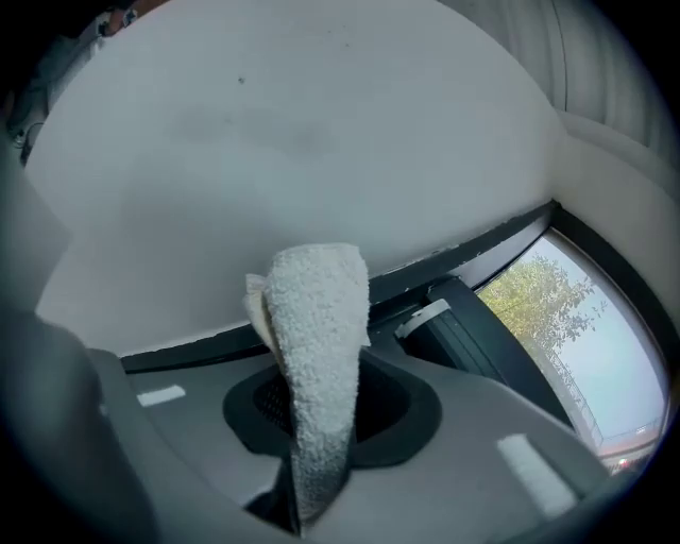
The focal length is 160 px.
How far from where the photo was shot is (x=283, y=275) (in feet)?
0.258

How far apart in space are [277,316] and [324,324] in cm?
2.4

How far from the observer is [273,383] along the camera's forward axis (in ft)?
0.217

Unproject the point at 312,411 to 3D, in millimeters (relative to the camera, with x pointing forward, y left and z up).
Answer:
(65, 15, -74)

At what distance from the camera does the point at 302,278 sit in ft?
0.259

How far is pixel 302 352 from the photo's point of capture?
0.071 m

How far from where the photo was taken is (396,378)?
6.4 centimetres

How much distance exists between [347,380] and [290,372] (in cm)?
3.0

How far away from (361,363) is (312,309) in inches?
1.73

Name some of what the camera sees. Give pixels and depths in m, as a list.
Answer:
- cloth [316, 350]: 0.073 m

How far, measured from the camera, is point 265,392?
2.38 inches

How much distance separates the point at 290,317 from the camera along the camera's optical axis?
74 mm

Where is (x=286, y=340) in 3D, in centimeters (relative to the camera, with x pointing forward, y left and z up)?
(7.2, 2.7, -3.6)

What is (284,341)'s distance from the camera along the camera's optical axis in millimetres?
72
